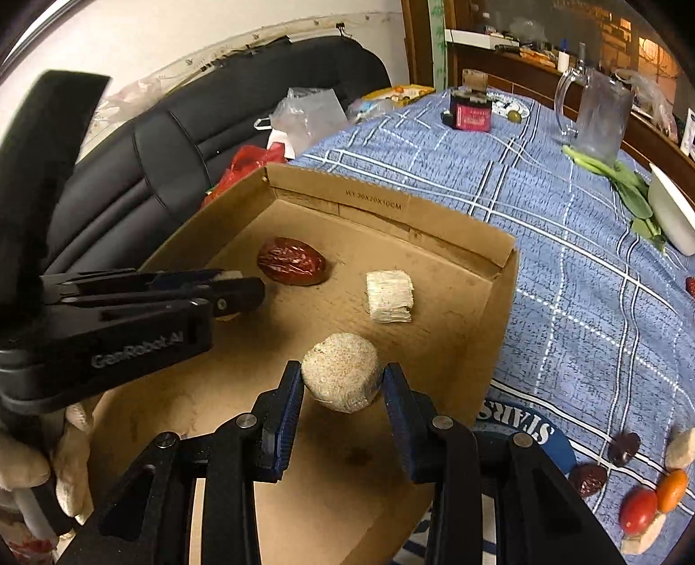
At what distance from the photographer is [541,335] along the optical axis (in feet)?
0.456

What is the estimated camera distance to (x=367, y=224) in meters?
0.201

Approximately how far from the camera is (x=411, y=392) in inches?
3.70

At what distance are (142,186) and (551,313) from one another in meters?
1.041

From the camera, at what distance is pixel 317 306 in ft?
0.537

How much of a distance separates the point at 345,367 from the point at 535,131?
44.8cm

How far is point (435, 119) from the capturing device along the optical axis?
12.33 inches

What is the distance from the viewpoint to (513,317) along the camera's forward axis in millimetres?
151

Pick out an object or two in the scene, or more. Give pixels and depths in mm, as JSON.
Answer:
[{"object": "blue checked cloth", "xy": [569, 265], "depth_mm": 165}]

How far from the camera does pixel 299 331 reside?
0.508 ft

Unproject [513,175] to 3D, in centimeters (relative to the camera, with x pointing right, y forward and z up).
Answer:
(16.4, 22.2, 10.8)

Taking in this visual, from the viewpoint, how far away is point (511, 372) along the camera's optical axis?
0.434 feet

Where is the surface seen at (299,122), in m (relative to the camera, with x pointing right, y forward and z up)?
(-0.111, 0.567, 0.382)

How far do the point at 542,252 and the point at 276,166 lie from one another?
224mm

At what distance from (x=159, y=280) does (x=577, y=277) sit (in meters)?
0.284

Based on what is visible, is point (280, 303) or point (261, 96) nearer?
point (280, 303)

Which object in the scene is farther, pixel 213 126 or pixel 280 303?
pixel 213 126

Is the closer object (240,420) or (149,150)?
(240,420)
